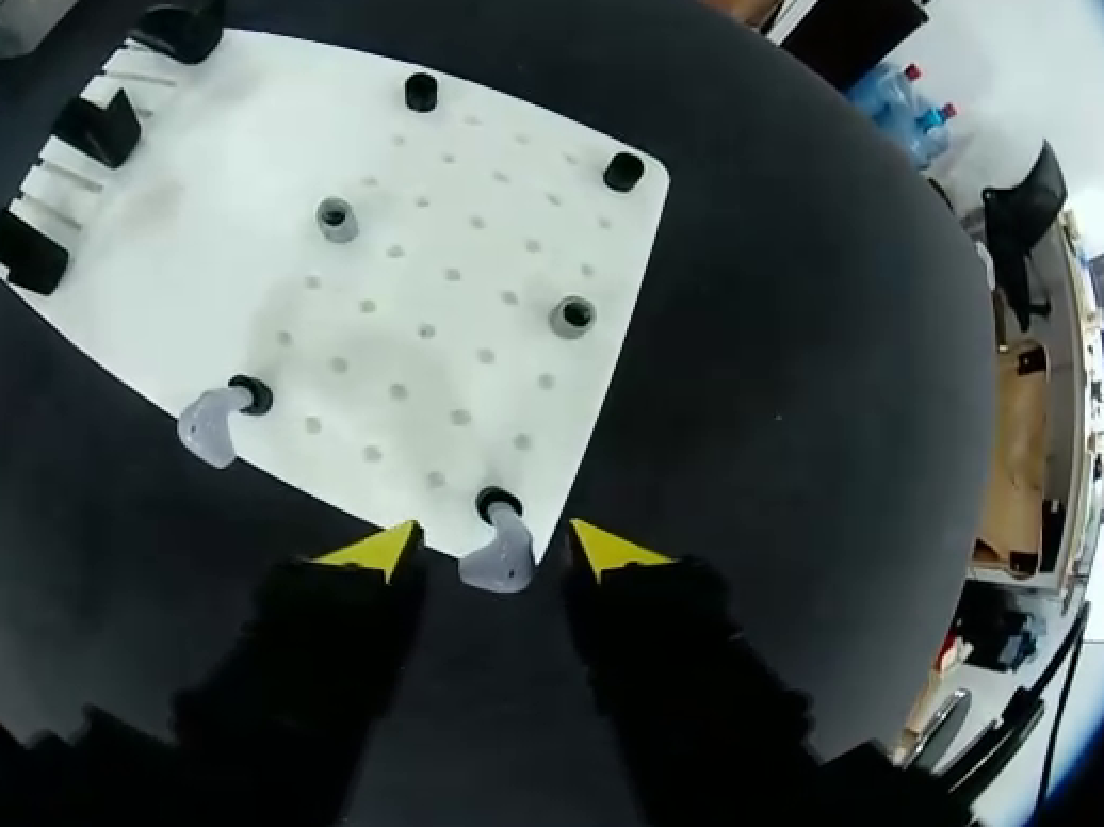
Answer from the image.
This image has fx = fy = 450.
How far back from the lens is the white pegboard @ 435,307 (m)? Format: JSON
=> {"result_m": 0.136}
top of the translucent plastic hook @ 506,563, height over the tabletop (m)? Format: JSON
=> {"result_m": 0.040}
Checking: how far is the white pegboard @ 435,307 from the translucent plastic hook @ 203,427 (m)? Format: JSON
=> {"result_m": 0.076}
